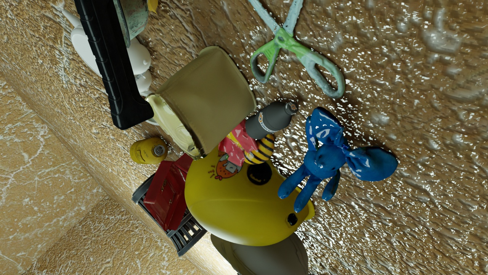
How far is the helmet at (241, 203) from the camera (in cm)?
63.0
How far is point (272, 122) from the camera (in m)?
0.443
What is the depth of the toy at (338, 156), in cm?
42.6
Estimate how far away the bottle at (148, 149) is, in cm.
93.0
